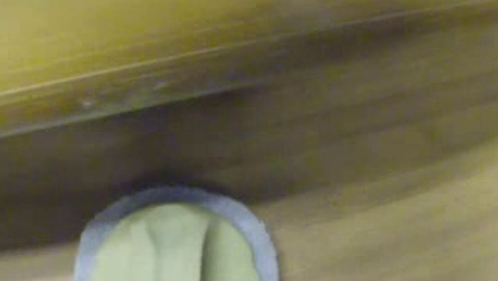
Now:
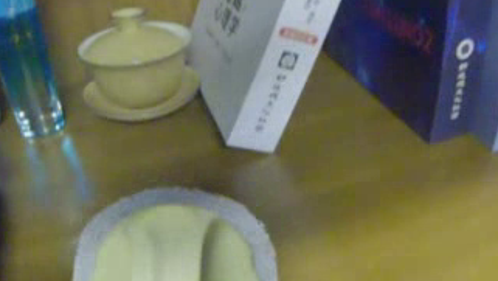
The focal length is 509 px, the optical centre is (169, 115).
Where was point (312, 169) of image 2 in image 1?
out of view
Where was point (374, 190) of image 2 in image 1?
out of view
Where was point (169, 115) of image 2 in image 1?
out of view
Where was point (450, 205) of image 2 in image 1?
out of view
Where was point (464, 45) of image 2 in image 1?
out of view
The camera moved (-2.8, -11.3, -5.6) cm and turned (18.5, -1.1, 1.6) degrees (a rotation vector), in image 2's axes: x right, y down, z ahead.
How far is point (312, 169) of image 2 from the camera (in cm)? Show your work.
Same point in image 1: out of view, so can't triangulate
Depth ~ 28.9 cm
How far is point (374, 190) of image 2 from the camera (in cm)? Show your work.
Same point in image 1: out of view, so can't triangulate
Depth ~ 26.5 cm
